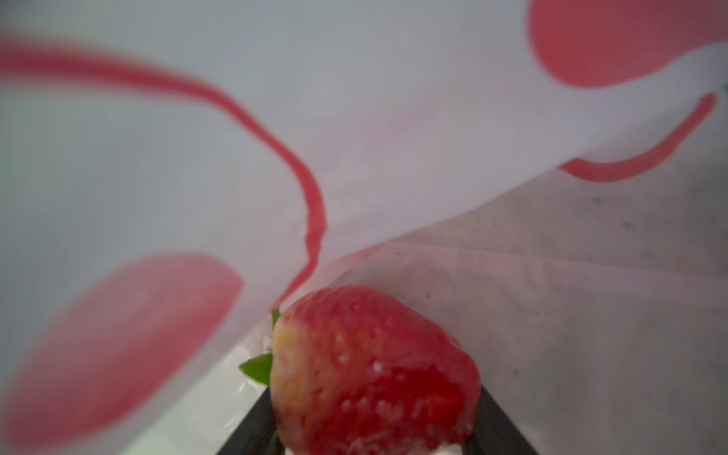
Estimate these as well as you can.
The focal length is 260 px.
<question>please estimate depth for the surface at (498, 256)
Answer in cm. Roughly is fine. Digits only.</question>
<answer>11</answer>
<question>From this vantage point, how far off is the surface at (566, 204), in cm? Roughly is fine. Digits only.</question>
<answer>10</answer>
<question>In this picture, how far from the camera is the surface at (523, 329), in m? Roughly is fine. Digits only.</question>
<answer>0.10</answer>
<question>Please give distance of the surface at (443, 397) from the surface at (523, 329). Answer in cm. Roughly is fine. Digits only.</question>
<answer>5</answer>
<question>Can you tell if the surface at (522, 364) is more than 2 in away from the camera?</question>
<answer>yep</answer>
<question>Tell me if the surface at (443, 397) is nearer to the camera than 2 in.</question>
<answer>nope</answer>
